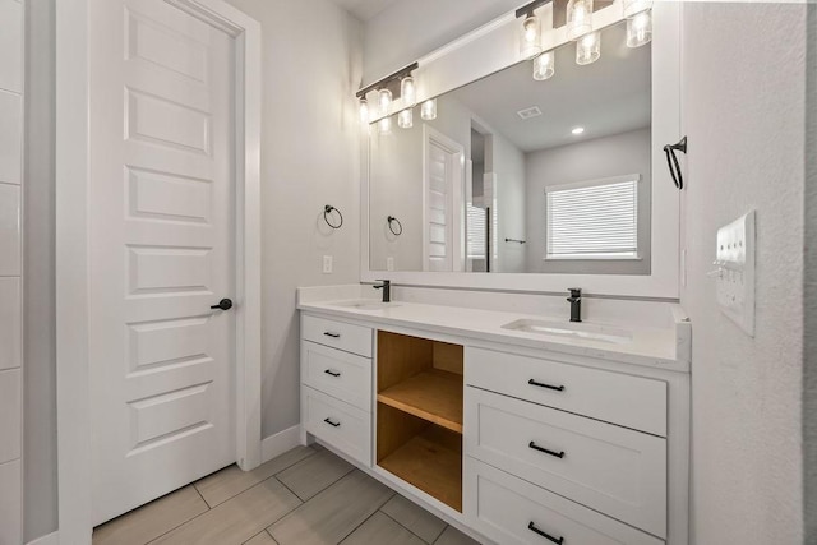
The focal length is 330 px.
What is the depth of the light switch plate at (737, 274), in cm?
37.2
